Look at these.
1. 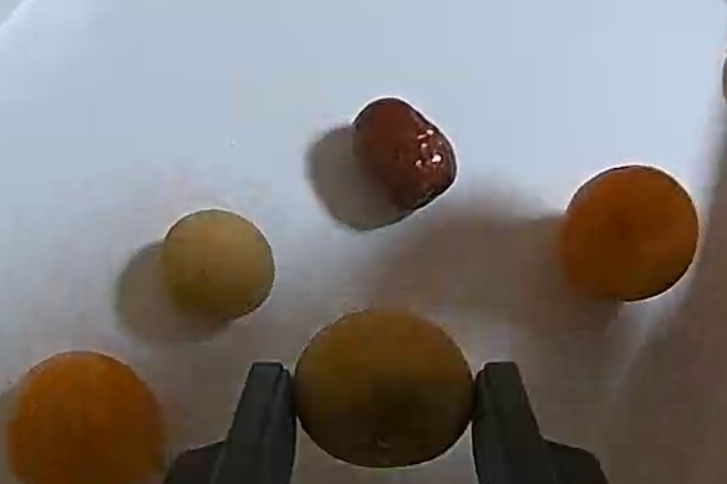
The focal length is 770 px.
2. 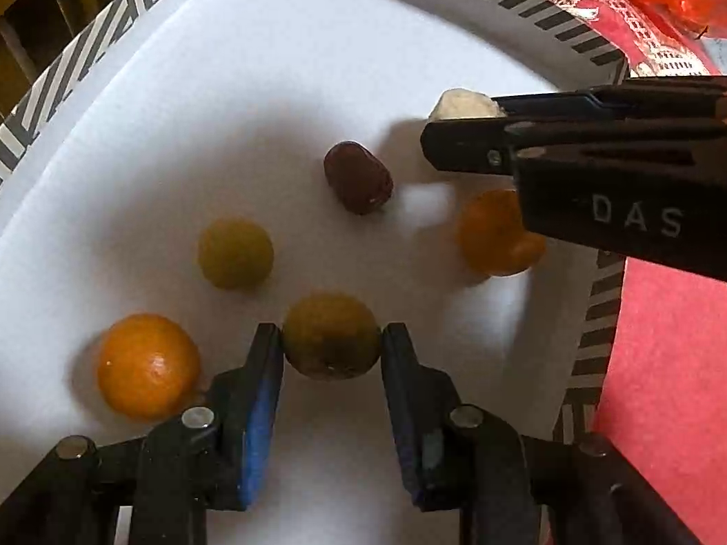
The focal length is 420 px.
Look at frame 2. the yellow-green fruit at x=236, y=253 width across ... 1.0 in
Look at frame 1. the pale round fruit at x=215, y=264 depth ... 6.2 in
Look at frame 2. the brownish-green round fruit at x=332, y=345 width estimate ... 1.1 in
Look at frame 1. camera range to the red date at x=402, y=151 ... 7.0 in
